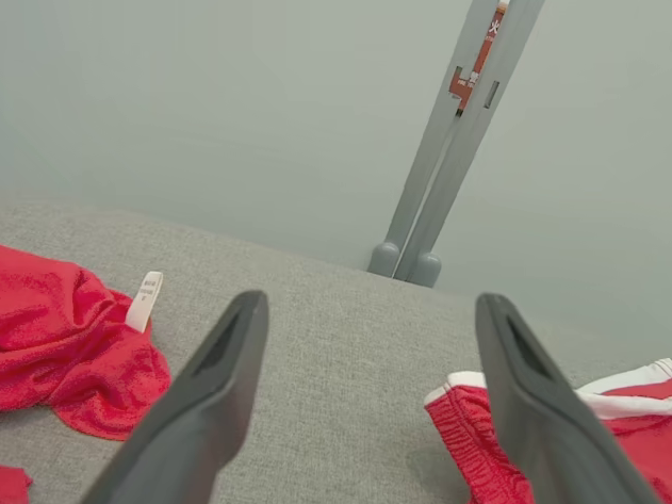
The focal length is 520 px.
spatial distance the surface at (427, 432) to the surface at (138, 450) = 10.2 inches
spatial distance the surface at (364, 493) to the surface at (199, 389) = 8.1 inches
spatial distance the surface at (50, 489) to the surface at (291, 129) = 21.9 inches
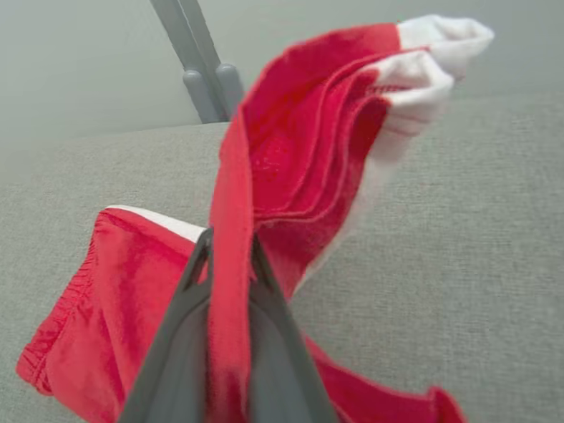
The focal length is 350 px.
spatial distance the surface at (230, 89) to the surface at (385, 210) = 19.8 inches
spatial distance the surface at (122, 338) to the surface at (56, 33) = 26.0 inches
spatial distance the surface at (38, 227) to the surface at (68, 25) = 18.2 inches
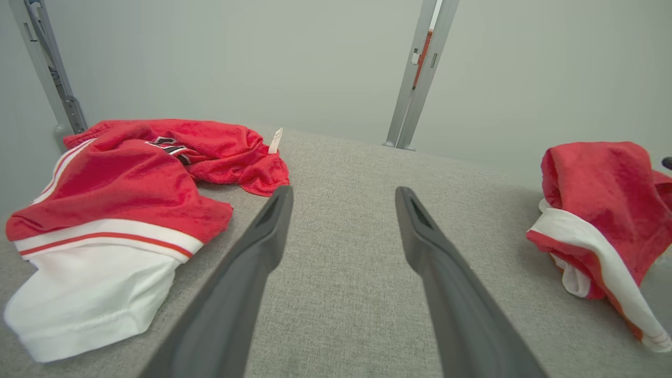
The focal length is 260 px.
spatial distance the surface at (199, 152) to the surface at (330, 86) = 20.5 inches
spatial distance the surface at (182, 297) to the surface at (543, 293) = 12.0 inches
spatial distance the surface at (142, 258) to the surface at (507, 64) = 32.6 inches
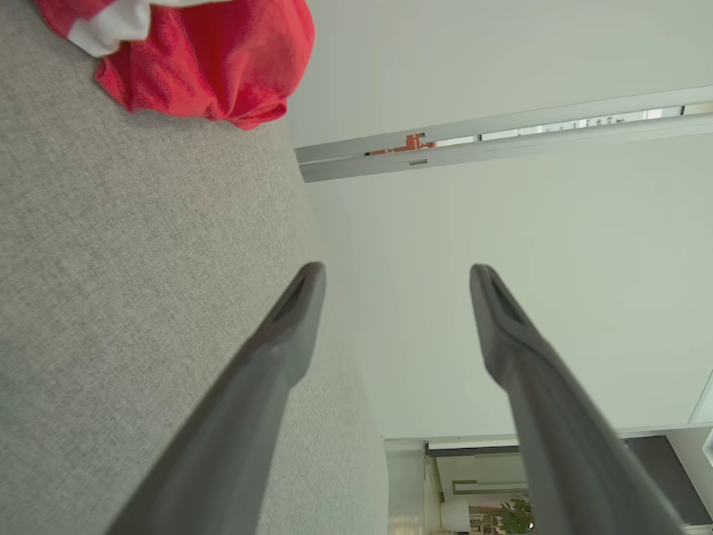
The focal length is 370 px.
spatial distance the surface at (529, 75) to the surface at (158, 389) = 27.5 inches
spatial distance the surface at (339, 398) to the surface at (97, 345) = 12.9 inches
spatial distance the surface at (128, 458) to the surface at (475, 42) = 27.5 inches
